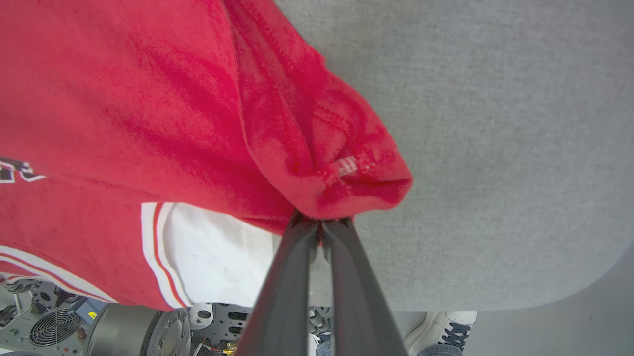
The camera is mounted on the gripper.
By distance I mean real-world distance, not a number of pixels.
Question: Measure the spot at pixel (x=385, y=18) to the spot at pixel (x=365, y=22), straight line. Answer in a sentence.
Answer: The vector from the spot at pixel (x=385, y=18) to the spot at pixel (x=365, y=22) has a length of 0.8 cm.

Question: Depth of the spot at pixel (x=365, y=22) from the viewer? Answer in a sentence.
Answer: The z-distance from the camera to the spot at pixel (x=365, y=22) is 10.1 cm.

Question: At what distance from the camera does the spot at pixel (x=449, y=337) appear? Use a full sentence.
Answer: The camera's distance to the spot at pixel (x=449, y=337) comes out to 59.3 cm.

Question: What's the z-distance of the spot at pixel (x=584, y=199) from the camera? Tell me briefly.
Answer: The spot at pixel (x=584, y=199) sits 14.1 cm from the camera.

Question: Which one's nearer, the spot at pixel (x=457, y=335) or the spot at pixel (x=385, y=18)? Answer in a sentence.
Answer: For the spot at pixel (x=457, y=335) versus the spot at pixel (x=385, y=18), closer to the camera is the spot at pixel (x=385, y=18).

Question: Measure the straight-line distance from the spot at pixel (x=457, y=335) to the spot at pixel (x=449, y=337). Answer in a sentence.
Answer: Measured point to point, the spot at pixel (x=457, y=335) and the spot at pixel (x=449, y=337) are 2.1 cm apart.

